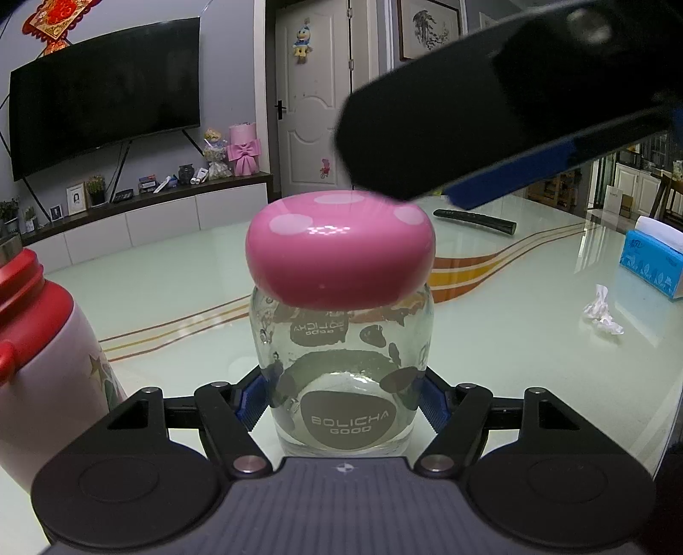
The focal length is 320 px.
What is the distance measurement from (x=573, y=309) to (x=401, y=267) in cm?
33.2

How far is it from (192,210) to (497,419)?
1.671 m

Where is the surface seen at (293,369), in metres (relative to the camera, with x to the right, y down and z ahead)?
(-0.017, 0.024, 0.102)

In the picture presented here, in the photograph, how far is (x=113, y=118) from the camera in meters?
1.200

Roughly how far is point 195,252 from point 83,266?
0.261m

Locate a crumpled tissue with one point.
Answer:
[602, 311]

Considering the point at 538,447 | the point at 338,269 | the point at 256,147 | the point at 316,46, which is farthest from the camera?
the point at 316,46

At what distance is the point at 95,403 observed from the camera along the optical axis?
0.092 meters

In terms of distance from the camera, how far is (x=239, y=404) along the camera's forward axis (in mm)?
99

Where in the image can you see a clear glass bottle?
[341, 366]

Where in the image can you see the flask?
(38, 366)

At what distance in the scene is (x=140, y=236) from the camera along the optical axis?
4.476 ft

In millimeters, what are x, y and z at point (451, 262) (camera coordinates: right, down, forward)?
(145, -45, 420)

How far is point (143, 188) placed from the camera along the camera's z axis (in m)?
1.505

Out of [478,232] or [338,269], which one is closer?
[338,269]

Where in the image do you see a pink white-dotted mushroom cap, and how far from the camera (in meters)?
[340,250], 0.085 meters

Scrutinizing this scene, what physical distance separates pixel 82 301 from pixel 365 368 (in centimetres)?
44.4

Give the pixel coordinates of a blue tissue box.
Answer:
(653, 263)

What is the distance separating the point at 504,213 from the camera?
2.211 ft

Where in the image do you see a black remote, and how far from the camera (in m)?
[474,219], 0.545 m

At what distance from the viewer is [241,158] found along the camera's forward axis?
163.3cm

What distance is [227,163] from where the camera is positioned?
1.652 metres

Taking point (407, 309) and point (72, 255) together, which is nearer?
point (407, 309)
